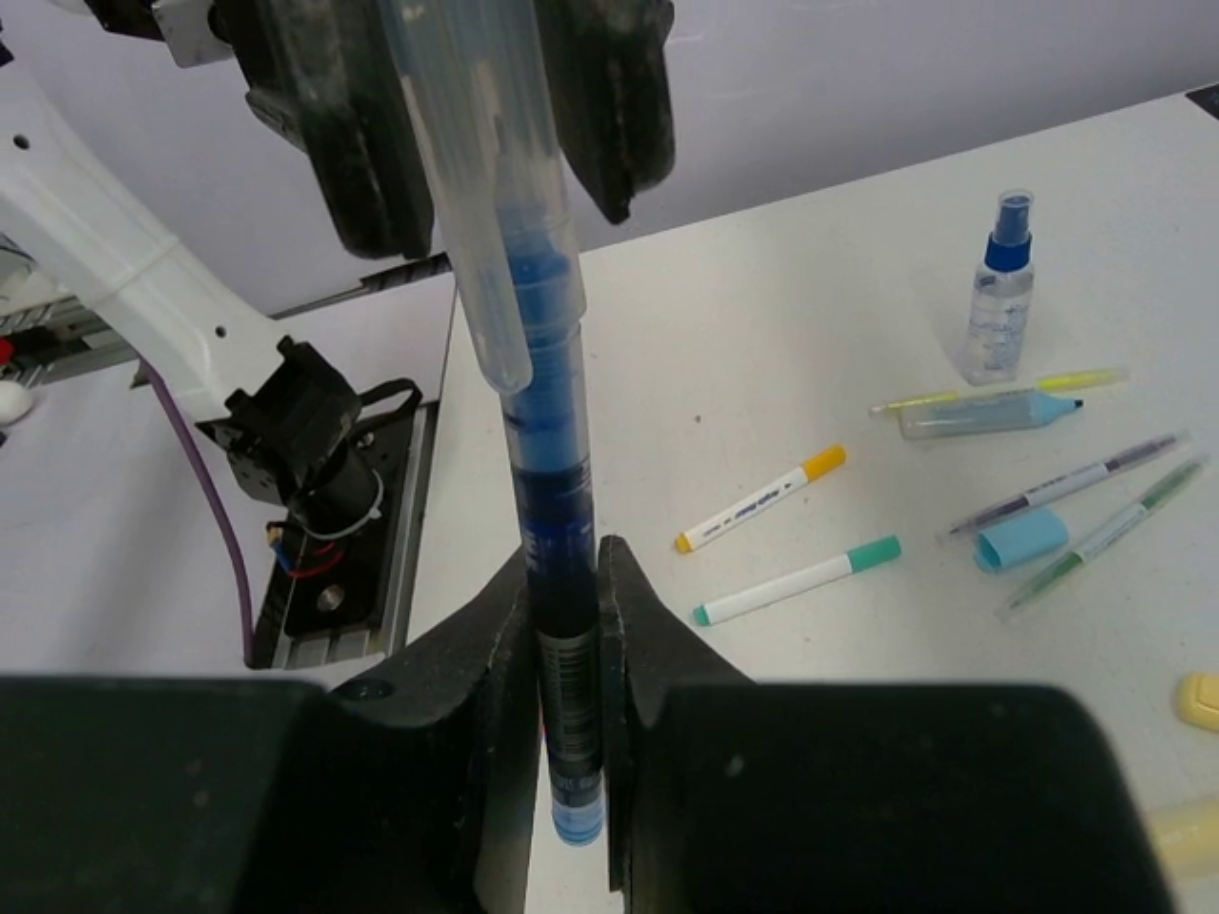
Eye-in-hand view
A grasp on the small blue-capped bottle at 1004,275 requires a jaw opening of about 0.031 m.
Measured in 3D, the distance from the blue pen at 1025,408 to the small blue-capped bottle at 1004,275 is 0.086 m.
